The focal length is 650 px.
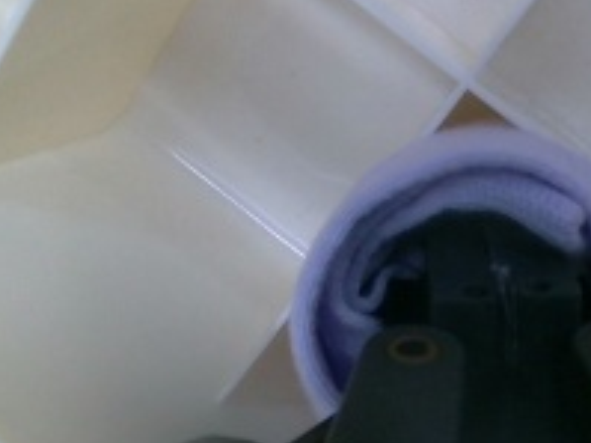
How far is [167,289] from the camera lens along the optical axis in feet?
0.41

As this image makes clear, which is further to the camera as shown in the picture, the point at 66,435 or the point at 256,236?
the point at 256,236

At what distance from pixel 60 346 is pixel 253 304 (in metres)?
0.04

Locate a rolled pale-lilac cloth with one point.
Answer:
[387, 242]

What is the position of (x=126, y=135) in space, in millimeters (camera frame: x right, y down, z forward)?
(-36, -19, 153)

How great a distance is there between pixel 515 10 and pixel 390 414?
93mm

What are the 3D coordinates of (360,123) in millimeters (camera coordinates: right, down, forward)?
(14, -21, 137)

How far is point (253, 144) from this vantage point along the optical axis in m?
0.15

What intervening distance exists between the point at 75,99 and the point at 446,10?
74mm

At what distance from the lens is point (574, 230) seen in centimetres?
8.5

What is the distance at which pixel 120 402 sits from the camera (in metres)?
0.10

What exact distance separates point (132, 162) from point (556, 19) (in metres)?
0.09

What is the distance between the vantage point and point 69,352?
102 millimetres

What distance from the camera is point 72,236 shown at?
122mm

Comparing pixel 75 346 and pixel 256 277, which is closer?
pixel 75 346

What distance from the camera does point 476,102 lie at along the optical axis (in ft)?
0.42

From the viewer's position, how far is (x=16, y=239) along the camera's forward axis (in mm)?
114

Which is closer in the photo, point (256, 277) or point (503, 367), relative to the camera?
point (503, 367)
